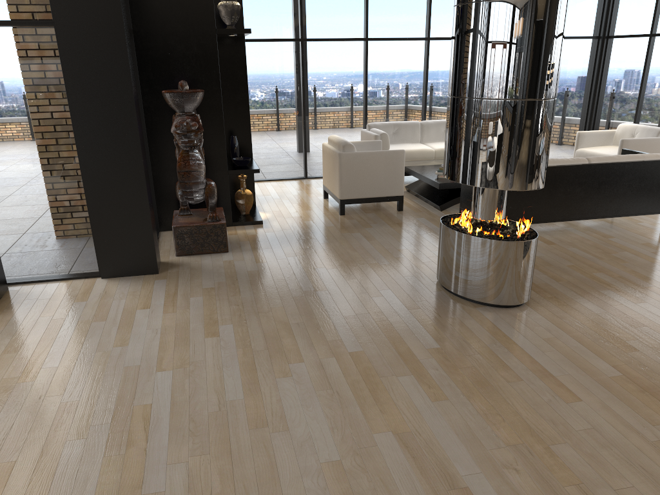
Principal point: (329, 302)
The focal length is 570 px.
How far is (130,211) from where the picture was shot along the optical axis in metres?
4.84

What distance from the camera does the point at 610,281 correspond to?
4.77 m

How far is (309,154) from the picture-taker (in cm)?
905

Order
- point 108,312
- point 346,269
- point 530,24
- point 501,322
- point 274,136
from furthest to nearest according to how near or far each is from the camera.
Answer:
1. point 274,136
2. point 346,269
3. point 108,312
4. point 501,322
5. point 530,24

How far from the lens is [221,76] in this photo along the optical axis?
663cm

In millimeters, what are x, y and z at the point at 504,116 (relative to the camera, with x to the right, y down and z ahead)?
(1158, -1233, 3780)

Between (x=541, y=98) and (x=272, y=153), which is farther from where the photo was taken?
(x=272, y=153)

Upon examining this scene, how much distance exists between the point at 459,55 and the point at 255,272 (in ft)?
7.93

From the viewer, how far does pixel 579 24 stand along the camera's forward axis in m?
9.20

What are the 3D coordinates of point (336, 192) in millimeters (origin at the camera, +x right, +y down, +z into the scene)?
(75, -1347, 6992)

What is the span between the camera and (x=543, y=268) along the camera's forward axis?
5090mm

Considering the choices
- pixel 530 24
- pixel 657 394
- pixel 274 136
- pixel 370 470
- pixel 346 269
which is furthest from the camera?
pixel 274 136

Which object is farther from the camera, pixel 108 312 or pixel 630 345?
pixel 108 312

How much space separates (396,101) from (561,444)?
7364mm

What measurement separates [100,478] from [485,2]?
3563mm

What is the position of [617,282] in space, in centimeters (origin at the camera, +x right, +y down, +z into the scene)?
(240, -16, 474)

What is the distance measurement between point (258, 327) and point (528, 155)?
2192mm

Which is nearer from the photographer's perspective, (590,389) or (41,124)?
(590,389)

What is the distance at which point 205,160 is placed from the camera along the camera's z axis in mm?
6202

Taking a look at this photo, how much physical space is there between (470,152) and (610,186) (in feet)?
8.56

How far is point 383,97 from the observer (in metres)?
8.96

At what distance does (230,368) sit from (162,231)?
11.0 ft

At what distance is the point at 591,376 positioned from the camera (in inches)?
132
